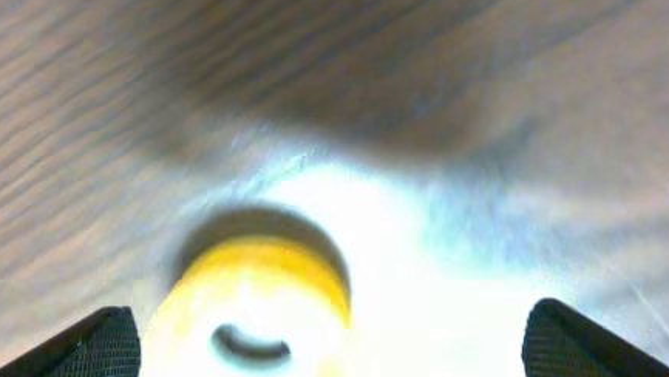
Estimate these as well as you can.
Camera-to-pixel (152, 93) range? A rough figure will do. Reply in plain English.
Around 13cm.

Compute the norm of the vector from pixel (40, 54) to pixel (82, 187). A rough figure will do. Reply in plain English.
Around 4cm.

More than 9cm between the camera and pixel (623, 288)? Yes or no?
yes

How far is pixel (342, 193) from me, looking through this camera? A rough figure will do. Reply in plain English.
Somewhere near 14cm.

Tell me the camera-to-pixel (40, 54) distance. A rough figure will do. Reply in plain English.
About 13cm.

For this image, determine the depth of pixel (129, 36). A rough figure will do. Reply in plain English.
13cm or so.

